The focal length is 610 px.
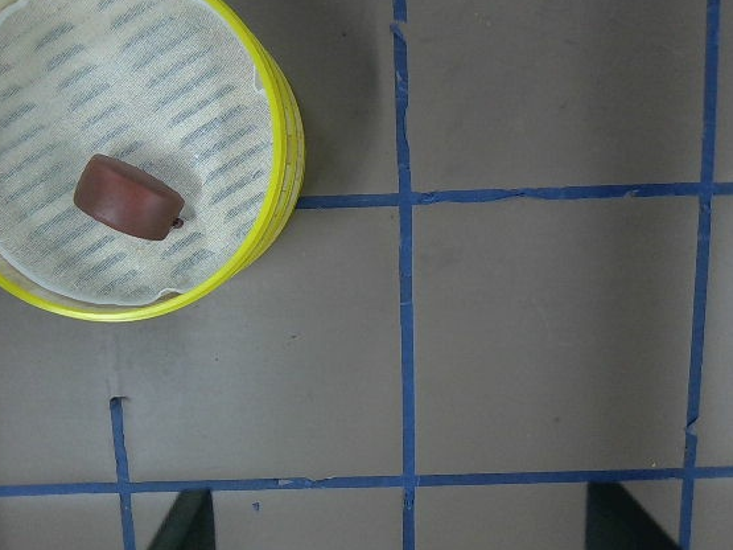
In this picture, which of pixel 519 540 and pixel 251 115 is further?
pixel 519 540

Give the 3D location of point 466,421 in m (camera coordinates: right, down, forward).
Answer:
(0.084, 0.122, 0.517)

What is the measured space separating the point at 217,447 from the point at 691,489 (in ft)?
1.33

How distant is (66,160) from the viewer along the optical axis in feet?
1.30

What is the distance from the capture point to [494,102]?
0.48 metres

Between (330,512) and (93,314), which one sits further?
(330,512)

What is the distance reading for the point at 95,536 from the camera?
0.53 meters

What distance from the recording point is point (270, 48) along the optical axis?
1.543ft

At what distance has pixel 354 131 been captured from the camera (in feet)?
1.58

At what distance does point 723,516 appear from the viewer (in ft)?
1.74

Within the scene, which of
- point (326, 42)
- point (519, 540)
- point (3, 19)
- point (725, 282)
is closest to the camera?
point (3, 19)

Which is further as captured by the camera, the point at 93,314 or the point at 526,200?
the point at 526,200

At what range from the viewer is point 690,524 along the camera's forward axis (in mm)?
532

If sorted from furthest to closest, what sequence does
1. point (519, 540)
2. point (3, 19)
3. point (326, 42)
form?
1. point (519, 540)
2. point (326, 42)
3. point (3, 19)

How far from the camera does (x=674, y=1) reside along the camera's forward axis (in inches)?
18.44

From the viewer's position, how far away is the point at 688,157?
19.14 inches

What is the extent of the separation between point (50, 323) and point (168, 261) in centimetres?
16.7

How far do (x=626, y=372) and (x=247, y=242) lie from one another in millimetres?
336

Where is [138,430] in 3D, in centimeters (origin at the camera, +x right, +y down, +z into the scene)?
(-19.4, 13.2, 51.6)

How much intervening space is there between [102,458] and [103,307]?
0.20m

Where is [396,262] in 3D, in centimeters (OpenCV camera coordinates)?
(2.4, -1.0, 49.6)

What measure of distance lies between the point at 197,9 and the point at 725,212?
16.56 inches

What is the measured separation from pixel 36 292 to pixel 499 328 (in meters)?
0.34
